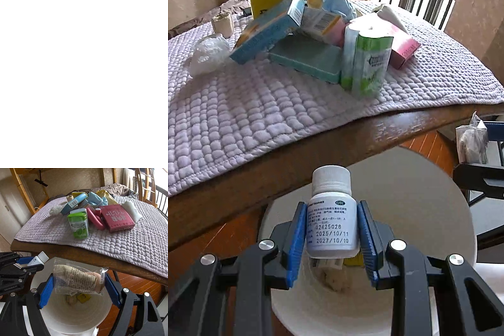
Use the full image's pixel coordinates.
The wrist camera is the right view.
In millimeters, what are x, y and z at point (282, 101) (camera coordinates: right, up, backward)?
(-46, 57, -158)

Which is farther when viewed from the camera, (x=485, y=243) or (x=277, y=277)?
(x=485, y=243)

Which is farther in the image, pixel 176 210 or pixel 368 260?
pixel 176 210

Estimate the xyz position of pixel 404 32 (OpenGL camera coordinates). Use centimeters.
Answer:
(10.2, 19.6, -22.5)

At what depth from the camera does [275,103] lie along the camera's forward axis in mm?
156

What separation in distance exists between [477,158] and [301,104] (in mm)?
143

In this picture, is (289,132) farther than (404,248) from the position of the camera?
Yes

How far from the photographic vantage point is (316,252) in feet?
0.319

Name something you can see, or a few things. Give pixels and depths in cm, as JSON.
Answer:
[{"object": "white pill bottle", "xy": [331, 216], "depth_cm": 10.1}, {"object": "teal flat box", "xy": [305, 61], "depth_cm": 17.0}]

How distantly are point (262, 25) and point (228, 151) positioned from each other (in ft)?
0.461

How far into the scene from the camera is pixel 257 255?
0.227 ft

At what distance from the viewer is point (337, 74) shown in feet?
0.544

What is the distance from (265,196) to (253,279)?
0.073 meters

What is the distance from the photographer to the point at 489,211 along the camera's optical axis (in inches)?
28.46

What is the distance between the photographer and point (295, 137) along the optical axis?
142mm

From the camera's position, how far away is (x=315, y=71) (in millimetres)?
171

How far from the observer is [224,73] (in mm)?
174

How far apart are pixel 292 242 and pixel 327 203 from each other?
1.22 inches
